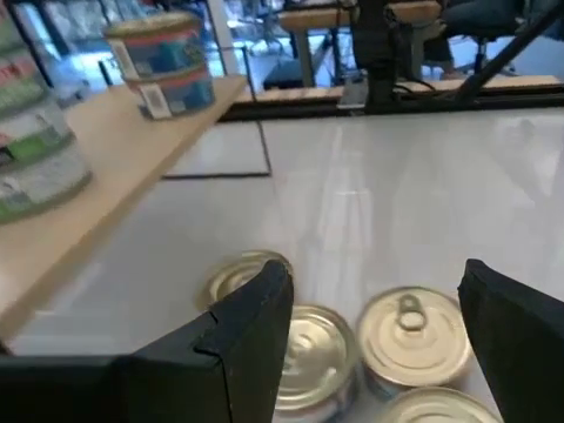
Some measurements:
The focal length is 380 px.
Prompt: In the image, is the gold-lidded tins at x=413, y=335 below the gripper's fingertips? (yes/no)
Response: yes

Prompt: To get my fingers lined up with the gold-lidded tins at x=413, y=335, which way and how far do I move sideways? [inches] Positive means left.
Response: -1.7

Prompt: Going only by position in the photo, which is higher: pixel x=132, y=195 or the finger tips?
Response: pixel x=132, y=195

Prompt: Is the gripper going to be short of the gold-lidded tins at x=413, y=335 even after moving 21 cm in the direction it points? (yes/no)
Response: no

